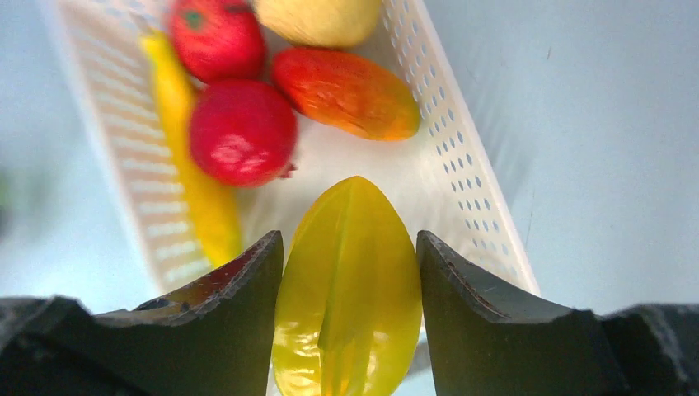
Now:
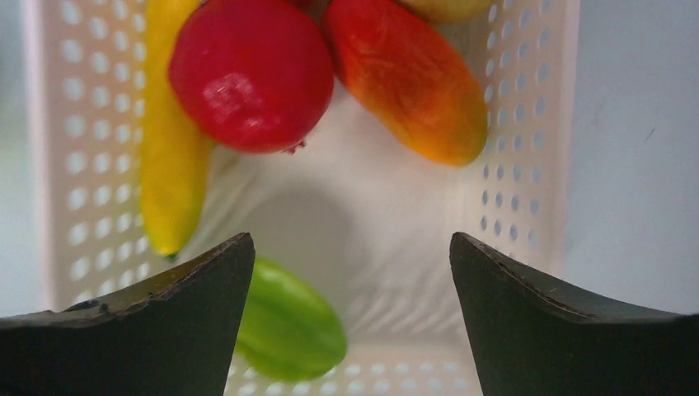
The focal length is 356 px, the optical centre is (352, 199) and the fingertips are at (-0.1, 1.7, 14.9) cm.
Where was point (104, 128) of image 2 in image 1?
[162, 206]
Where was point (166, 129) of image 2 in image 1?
[200, 194]
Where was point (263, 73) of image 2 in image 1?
[245, 127]
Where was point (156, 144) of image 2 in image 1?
[197, 205]
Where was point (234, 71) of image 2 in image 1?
[227, 134]
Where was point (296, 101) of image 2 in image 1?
[273, 136]
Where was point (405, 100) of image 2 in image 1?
[346, 106]
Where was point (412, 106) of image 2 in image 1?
[353, 108]
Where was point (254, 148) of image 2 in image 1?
[259, 179]
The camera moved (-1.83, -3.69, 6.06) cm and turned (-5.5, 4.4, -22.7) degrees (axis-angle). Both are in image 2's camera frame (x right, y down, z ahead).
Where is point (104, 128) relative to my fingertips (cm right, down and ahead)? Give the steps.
Match in image 1: (162, 206)
Lens distortion: small
With the camera's turn undone = (162, 206) rotated by (5.5, -4.4, 22.7) degrees = (143, 88)
Shift in y = 88 - 128 = -40 px
Pixels from centre = 88 - 199 = -111 px
Depth = (focal length * move down - pixels from centre * move ahead) / shift = (356 * (-3.69) - (-111) * 6.06) / (-40) = (-1313.64 - (-672.66)) / (-40) = -640.98 / (-40) = 16.0 cm
Right of the camera = (x - centre x) * depth / focal length = (104 - 352) * 16.0 / 356 = -11.1 cm
Down from the camera = (y - centre y) * depth / focal length = (128 - 199) * 16.0 / 356 = -3.2 cm
Offset = (right, down, depth) - fingertips = (-11.1, -3.2, 16.0) - (-0.1, 1.7, 14.9) = (-11.0, -4.9, 1.1) cm
Is that point where the fingertips would close? no
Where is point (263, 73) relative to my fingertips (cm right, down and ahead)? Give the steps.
Match in image 1: (245, 127)
Lens distortion: small
With the camera's turn undone = (245, 127) rotated by (5.5, -4.4, 22.7) degrees = (257, 46)
Shift in y = 46 - 73 = -27 px
Pixels from centre = 46 - 199 = -153 px
Depth = (focal length * move down - pixels from centre * move ahead) / shift = (356 * (-3.69) - (-153) * 6.06) / (-27) = (-1313.64 - (-927.18)) / (-27) = -386.46 / (-27) = 14.3 cm
Right of the camera = (x - centre x) * depth / focal length = (263 - 352) * 14.3 / 356 = -3.6 cm
Down from the camera = (y - centre y) * depth / focal length = (73 - 199) * 14.3 / 356 = -5.1 cm
Offset = (right, down, depth) - fingertips = (-3.6, -5.1, 14.3) - (-0.1, 1.7, 14.9) = (-3.5, -6.8, -0.6) cm
Is that point where the fingertips would close? no
